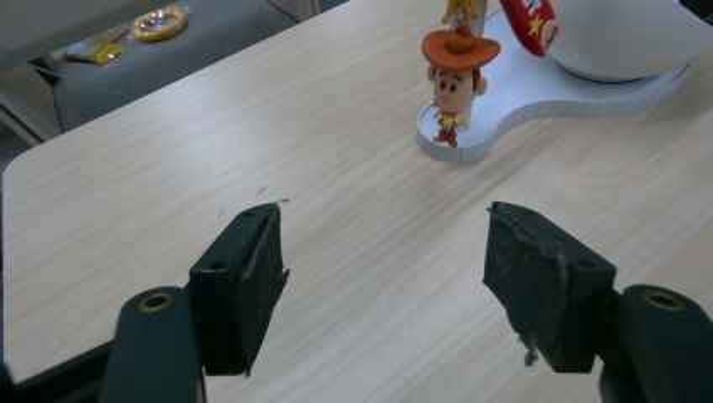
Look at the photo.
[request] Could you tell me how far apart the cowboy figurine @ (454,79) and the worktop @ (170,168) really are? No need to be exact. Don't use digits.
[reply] twenty-four centimetres
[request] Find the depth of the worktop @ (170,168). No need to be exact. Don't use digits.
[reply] thirty-one centimetres
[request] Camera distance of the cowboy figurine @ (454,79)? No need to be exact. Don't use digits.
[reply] twenty-two centimetres
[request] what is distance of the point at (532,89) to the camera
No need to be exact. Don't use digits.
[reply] twenty-eight centimetres
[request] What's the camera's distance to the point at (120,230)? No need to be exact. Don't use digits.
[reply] twenty-eight centimetres
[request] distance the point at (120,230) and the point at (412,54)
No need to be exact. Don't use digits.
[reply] thirty centimetres
